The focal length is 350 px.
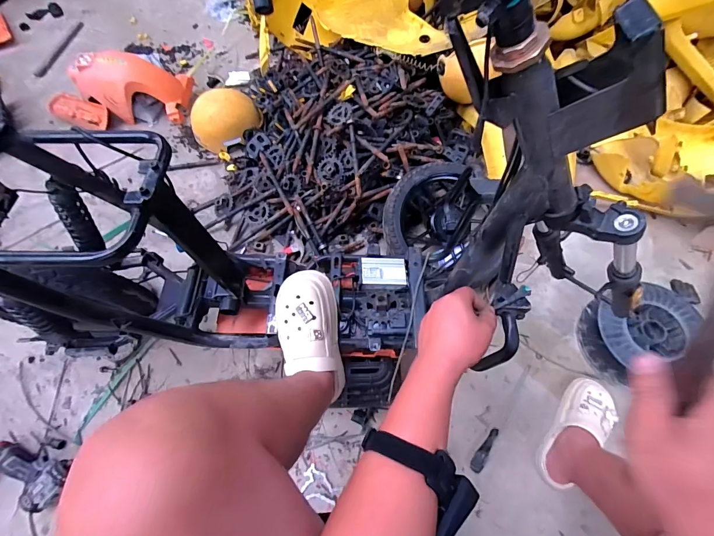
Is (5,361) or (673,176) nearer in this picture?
(5,361)

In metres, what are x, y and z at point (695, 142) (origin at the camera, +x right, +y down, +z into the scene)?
(1.183, -0.437, 1.237)

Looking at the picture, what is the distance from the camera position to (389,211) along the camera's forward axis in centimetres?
105.2

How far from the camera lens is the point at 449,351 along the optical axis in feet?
1.290

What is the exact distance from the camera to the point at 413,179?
107.3 cm

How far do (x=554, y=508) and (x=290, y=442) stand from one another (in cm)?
78.5

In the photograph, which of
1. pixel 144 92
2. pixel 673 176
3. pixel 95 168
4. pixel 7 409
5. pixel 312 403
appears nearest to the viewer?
pixel 312 403

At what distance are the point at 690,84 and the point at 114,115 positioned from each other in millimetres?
2278

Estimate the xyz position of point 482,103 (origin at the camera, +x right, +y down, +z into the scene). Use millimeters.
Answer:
(114, -148, 320)

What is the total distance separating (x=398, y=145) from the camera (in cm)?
111.7

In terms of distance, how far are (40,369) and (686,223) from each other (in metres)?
2.052

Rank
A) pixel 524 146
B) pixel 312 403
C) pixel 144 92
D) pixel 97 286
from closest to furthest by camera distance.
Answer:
pixel 524 146
pixel 312 403
pixel 97 286
pixel 144 92

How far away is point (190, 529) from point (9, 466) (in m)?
0.948

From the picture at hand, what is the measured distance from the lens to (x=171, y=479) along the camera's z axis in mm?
227

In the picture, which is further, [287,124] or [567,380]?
[287,124]

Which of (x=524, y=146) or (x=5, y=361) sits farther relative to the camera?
(x=5, y=361)

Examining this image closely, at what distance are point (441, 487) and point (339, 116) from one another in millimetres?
1104

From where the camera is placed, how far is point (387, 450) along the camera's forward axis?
0.344 metres

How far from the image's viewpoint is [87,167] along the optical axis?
0.621 metres

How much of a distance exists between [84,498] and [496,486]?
0.879 metres

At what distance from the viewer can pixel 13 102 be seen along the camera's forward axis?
160.4 cm

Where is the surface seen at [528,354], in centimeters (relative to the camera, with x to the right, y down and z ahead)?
(48.3, 24.4, 99.6)

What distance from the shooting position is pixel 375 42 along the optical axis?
1.371 metres
